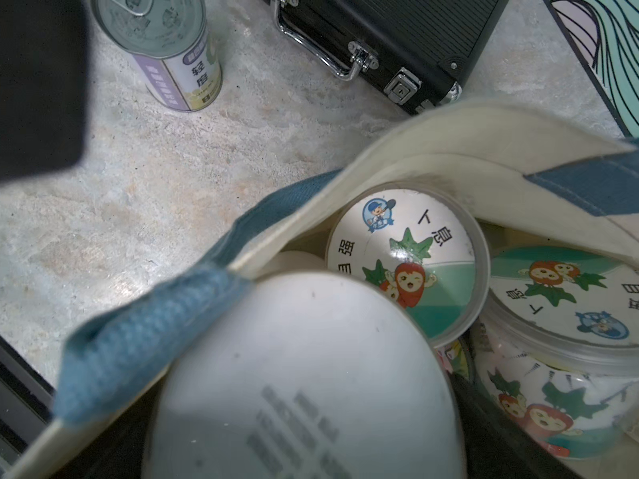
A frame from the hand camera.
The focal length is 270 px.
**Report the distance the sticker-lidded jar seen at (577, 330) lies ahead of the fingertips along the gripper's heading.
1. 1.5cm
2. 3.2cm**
2

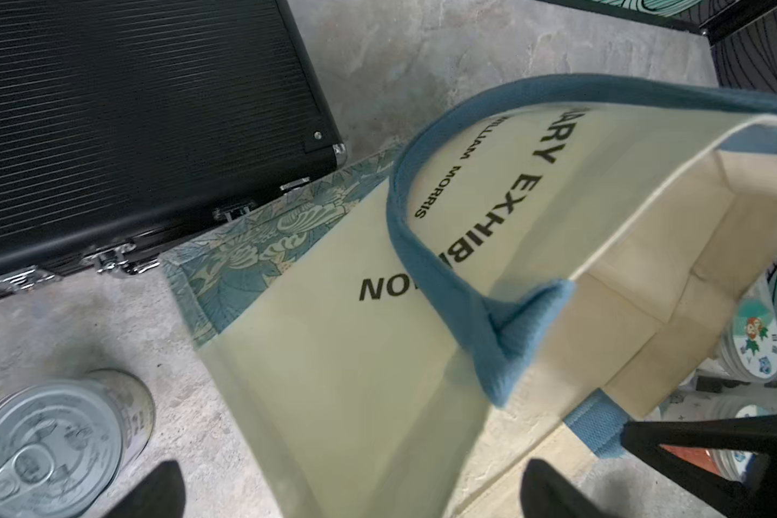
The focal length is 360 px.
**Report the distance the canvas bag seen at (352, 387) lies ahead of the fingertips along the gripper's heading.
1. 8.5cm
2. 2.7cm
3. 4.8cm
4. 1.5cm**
3

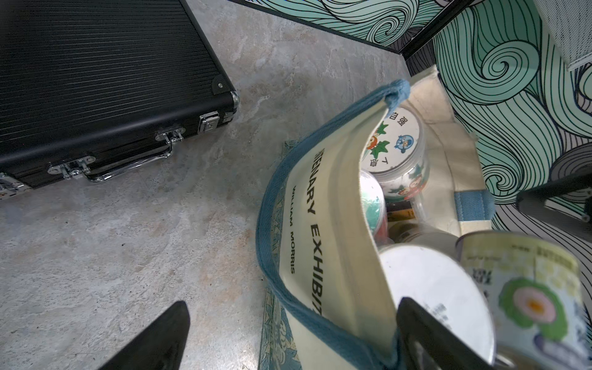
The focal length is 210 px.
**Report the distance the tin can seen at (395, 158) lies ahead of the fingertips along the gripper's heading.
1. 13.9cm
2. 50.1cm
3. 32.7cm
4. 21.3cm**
1

